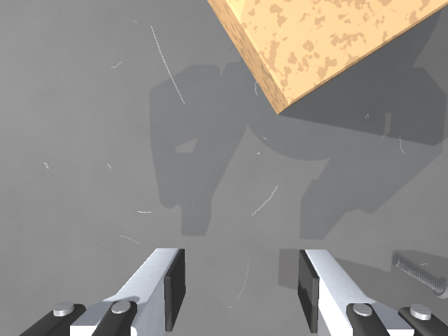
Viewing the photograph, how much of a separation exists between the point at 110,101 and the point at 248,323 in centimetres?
14.2

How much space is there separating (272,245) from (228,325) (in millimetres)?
53

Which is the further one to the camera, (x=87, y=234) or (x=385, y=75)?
(x=87, y=234)

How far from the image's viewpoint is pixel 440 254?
0.140m

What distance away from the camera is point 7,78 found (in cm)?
15.1

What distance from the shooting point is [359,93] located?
0.135 metres

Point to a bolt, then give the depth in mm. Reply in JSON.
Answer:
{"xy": [423, 278], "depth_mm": 136}

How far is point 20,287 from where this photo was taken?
0.165m

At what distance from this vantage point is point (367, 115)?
0.136 meters

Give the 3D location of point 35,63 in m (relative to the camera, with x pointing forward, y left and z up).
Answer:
(0.149, 0.096, 0.054)

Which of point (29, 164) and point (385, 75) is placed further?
point (29, 164)

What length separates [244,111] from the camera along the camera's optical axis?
141mm

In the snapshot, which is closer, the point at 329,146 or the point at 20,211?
the point at 329,146

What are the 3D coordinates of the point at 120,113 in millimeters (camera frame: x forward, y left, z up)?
(148, 53, 28)

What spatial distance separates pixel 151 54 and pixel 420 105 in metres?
0.137

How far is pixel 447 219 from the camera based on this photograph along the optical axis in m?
0.138

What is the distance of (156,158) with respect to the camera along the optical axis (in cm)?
14.9

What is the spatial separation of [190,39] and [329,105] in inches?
3.02
